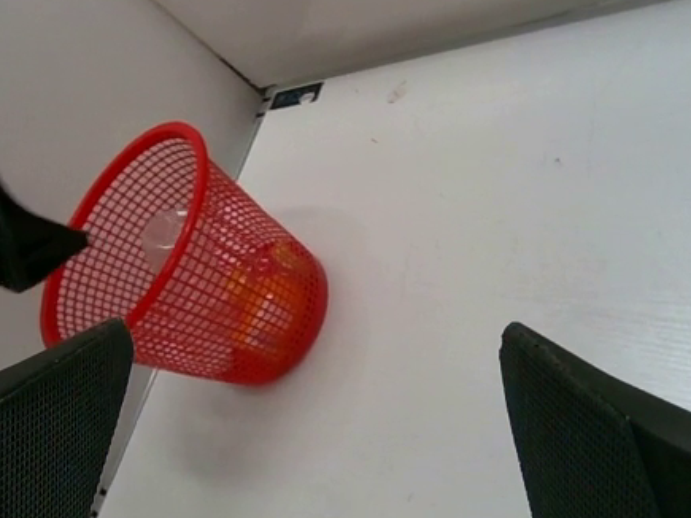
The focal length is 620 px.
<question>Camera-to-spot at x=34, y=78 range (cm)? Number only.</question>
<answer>79.9</answer>
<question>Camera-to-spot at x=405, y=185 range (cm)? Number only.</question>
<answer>69.2</answer>
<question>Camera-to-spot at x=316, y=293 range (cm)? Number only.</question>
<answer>67.9</answer>
